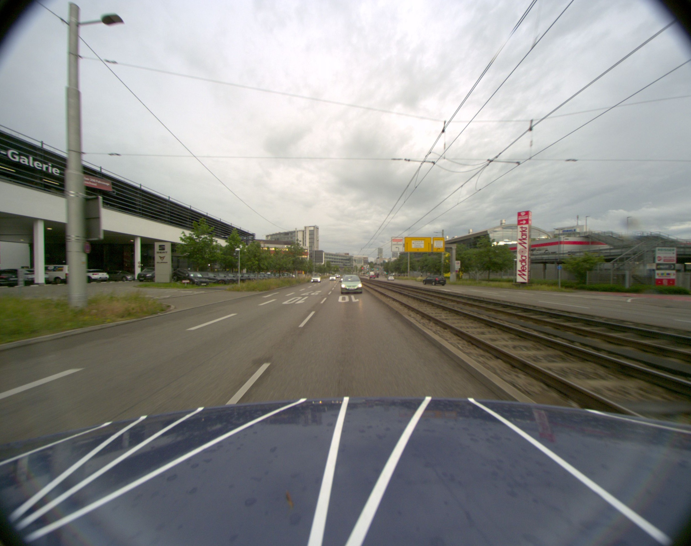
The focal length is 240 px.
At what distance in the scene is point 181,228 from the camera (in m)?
40.3

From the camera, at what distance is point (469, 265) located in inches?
1824

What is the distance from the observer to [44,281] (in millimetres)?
22192

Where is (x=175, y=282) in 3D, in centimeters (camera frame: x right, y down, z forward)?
(-1837, 78, 2604)

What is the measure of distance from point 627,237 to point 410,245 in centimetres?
5031

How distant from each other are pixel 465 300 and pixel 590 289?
2497 cm

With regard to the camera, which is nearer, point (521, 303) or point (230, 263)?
point (521, 303)

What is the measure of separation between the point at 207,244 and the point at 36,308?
86.9ft

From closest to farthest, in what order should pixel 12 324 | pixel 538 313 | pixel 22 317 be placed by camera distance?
pixel 12 324
pixel 22 317
pixel 538 313

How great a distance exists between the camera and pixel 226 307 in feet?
45.5

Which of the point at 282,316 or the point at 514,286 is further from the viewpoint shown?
the point at 514,286

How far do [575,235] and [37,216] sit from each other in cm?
9085

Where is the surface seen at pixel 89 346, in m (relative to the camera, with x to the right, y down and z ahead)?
(-6.71, 1.86, 6.33)

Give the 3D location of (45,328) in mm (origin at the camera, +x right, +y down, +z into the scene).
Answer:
(-8790, 1542, 7082)

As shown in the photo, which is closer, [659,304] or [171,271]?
[659,304]

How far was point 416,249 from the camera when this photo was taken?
44.3 m

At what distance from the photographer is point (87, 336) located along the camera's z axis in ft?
24.7

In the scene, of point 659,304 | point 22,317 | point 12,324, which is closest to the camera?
point 12,324

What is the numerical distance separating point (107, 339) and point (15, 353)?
62.5 inches

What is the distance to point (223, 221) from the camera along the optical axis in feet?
178

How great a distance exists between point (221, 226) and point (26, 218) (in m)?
32.0

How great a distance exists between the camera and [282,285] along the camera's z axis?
3130cm

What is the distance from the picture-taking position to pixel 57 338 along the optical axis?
6.84 metres
